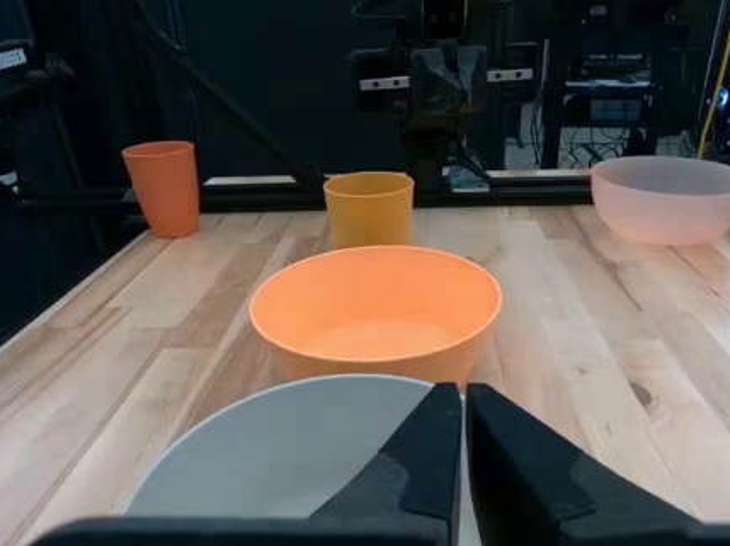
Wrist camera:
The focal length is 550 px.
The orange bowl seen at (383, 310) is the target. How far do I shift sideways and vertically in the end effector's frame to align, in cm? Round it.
left by 3, then down by 10

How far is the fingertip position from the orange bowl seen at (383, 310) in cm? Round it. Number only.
35

